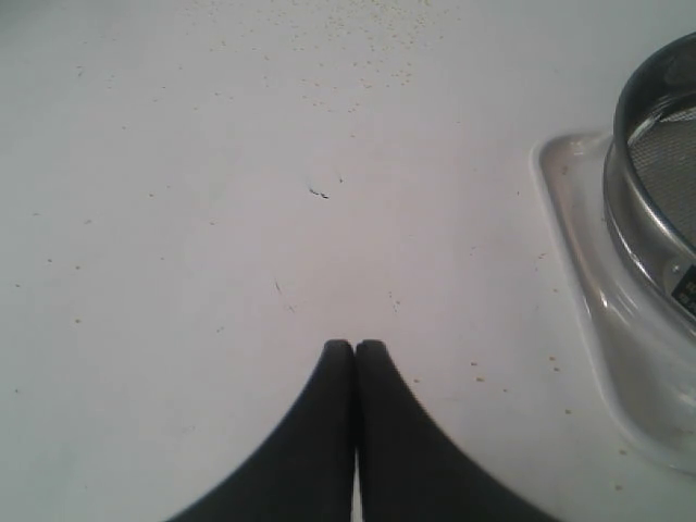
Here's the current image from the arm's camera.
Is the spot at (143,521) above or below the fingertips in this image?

below

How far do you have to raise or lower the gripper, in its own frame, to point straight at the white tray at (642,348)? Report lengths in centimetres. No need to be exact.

down: 5 cm

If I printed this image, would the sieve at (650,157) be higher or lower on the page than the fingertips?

higher

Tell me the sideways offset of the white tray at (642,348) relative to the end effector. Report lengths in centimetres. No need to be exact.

right: 12 cm

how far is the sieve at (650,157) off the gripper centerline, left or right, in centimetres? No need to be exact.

right: 17 cm

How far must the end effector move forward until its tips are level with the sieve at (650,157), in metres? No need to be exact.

0.19 m

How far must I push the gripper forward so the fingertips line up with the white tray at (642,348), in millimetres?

98 mm

